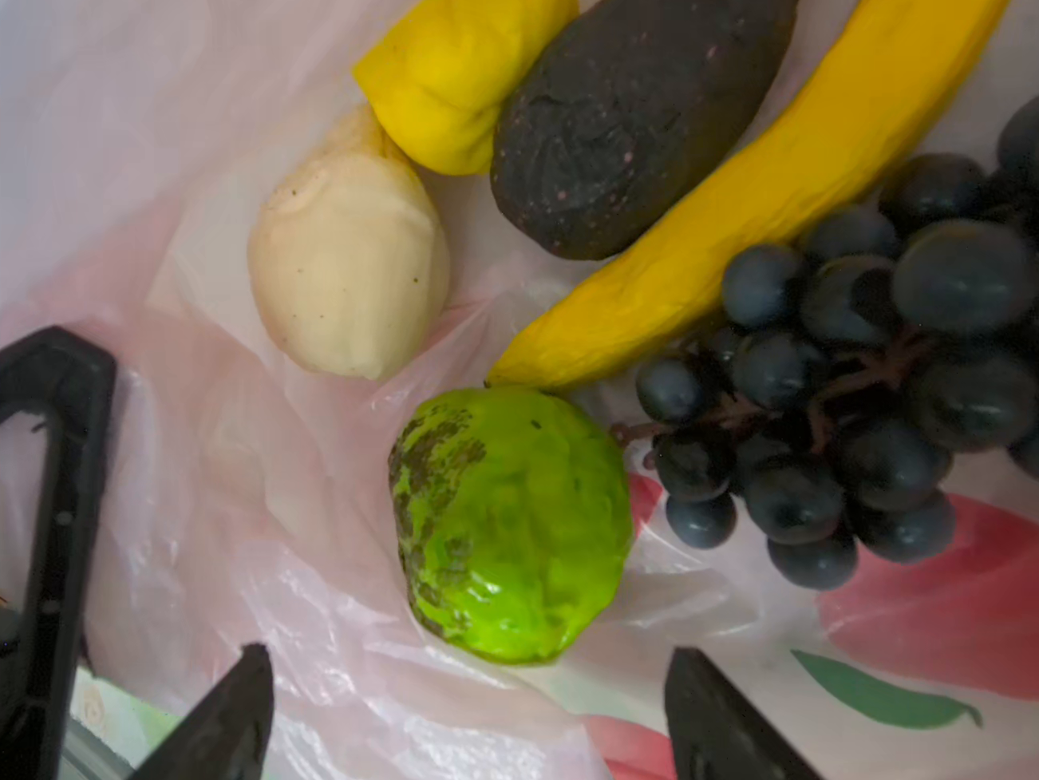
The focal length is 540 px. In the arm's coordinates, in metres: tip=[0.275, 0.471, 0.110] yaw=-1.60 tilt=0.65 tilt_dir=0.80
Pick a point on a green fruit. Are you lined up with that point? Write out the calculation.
Green fruit: pixel (510, 490)
Spot straight below the gripper: (540, 596)
Gap right in the picture ≈ -0.008 m
Gap up in the picture ≈ 0.023 m
Picture right, in the arm's axes = (cos(yaw), sin(yaw)) = (cos(-1.60), sin(-1.60)) = (-0.029, -1.000)
Picture up, in the arm's axes = (-sin(yaw), cos(yaw)) = (1.000, -0.029)
Move = gap right × picture right + gap up × picture up = -0.008 × (-0.029, -1.000) + 0.023 × (1.000, -0.029) = (0.023, 0.007) m
Target = tip + move = (0.275, 0.471) + (0.023, 0.007) = (0.298, 0.478) m
Distance to move = √(0.023² + 0.007²) = 0.024 m
Lined up (within 0.02 m)? 0.024 ≥ 0.02, so no
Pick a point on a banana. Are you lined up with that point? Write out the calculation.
Banana: pixel (893, 71)
Spot straight below the gripper: (540, 596)
Gap right in the picture ≈ 0.068 m
Gap up in the picture ≈ 0.111 m
Picture right, in the arm's axes = (cos(yaw), sin(yaw)) = (cos(-1.60), sin(-1.60)) = (-0.029, -1.000)
Picture up, in the arm's axes = (-sin(yaw), cos(yaw)) = (1.000, -0.029)
Move = gap right × picture right + gap up × picture up = 0.068 × (-0.029, -1.000) + 0.111 × (1.000, -0.029) = (0.109, -0.071) m
Target = tip + move = (0.275, 0.471) + (0.109, -0.071) = (0.384, 0.400) m
Distance to move = √(0.109² + (-0.071)²) = 0.130 m
Lined up (within 0.02 m)? 0.130 ≥ 0.02, so no
